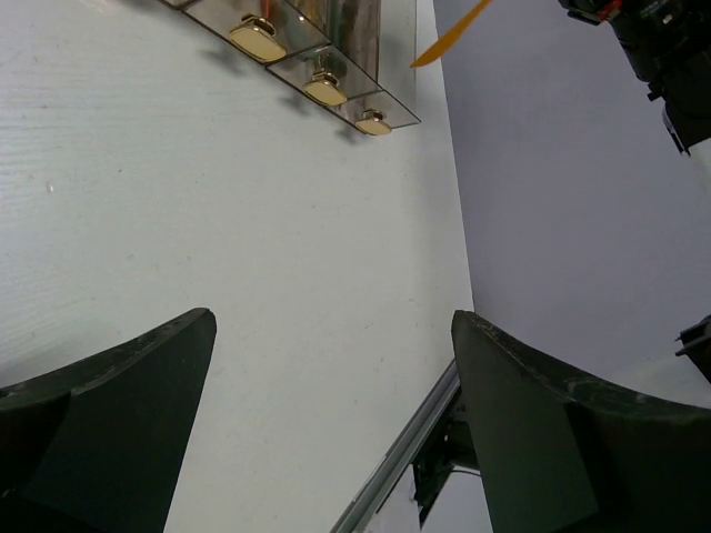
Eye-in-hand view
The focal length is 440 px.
> hey which is further back, pixel x=309, y=409 or pixel x=240, y=500
Reply in plain English.
Seen from the camera, of pixel x=309, y=409 and pixel x=240, y=500 the further one is pixel x=309, y=409.
> Now find how far pixel x=343, y=177 is from pixel x=240, y=500. [m] Reply in plain English.
The distance separating pixel x=240, y=500 and pixel x=343, y=177 is roughly 0.302m.
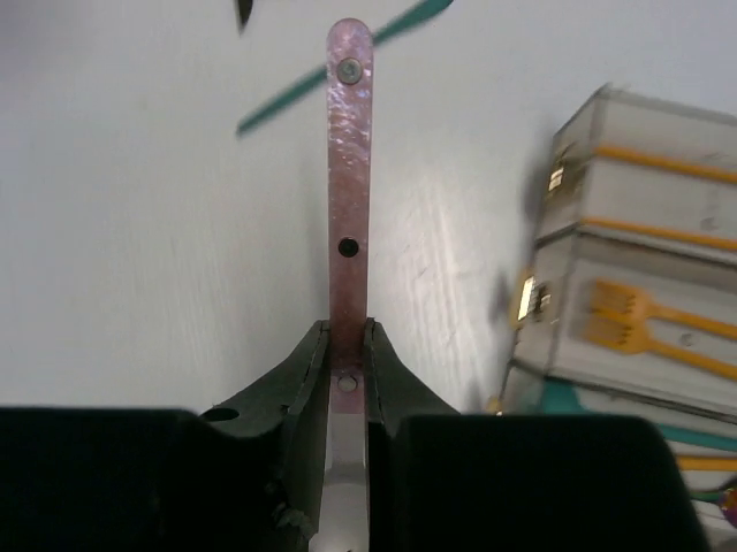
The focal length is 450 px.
> hey which is further back, pixel x=362, y=273 or pixel x=195, y=311
Reply in plain English.
Seen from the camera, of pixel x=362, y=273 and pixel x=195, y=311 the further one is pixel x=195, y=311.
> Now find how far pixel x=195, y=311 is from pixel x=362, y=273. [m] Reply in plain English.
The distance separating pixel x=362, y=273 and pixel x=195, y=311 is roughly 0.211m.
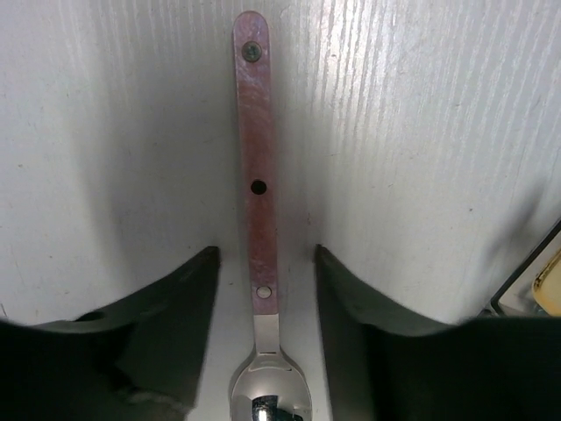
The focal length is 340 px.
> hey which is further back, pixel x=263, y=64 or pixel x=66, y=252
Reply in plain English.
Seen from the camera, of pixel x=263, y=64 and pixel x=66, y=252 the further one is pixel x=66, y=252.
> Now find how far pixel x=316, y=132 is from pixel x=401, y=121. [m] Reply in plain English.
The distance separating pixel x=401, y=121 and pixel x=316, y=132 is roughly 0.032m.
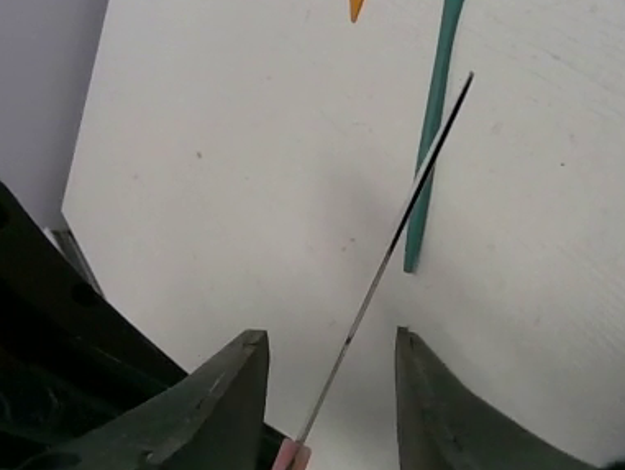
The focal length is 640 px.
> hey which is further back, pixel x=109, y=217 or pixel x=27, y=221
Reply in plain English.
Seen from the camera, of pixel x=109, y=217 and pixel x=27, y=221 the further one is pixel x=109, y=217.
> Now find how far pixel x=150, y=370 is from pixel x=109, y=217. [m] Reply in plain English.
The distance separating pixel x=109, y=217 and pixel x=150, y=370 is roughly 0.495m.
